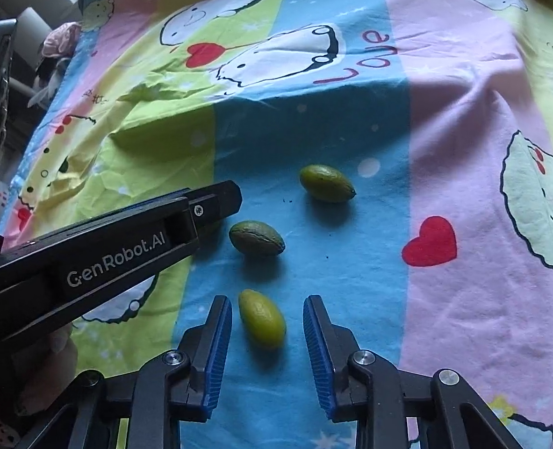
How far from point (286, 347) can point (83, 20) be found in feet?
2.173

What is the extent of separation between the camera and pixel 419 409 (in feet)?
0.210

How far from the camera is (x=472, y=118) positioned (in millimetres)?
118

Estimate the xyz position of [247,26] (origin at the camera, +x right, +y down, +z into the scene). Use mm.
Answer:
(-29, -214, 257)

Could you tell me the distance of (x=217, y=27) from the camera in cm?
26.1

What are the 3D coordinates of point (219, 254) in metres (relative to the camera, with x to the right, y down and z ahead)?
(-0.033, 0.017, 0.161)

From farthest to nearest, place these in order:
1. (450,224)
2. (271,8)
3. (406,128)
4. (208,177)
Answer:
(271,8) → (208,177) → (406,128) → (450,224)

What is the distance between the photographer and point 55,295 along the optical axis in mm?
63

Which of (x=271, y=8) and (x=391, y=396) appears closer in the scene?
(x=391, y=396)

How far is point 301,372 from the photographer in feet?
0.396

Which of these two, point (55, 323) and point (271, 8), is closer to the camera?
point (55, 323)

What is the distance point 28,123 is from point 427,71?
4.621ft

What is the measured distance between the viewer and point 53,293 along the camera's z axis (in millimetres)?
62

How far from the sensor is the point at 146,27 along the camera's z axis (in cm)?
36.0

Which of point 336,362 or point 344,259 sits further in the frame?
point 344,259

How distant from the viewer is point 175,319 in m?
0.152

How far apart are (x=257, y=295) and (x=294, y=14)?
0.285 m

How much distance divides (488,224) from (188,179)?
0.580ft

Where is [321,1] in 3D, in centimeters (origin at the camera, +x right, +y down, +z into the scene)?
(5.2, -24.9, 24.8)

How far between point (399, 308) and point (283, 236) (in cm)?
7.1

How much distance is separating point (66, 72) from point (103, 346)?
507 millimetres

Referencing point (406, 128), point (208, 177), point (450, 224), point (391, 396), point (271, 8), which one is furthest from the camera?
point (271, 8)

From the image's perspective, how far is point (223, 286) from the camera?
15.3 cm
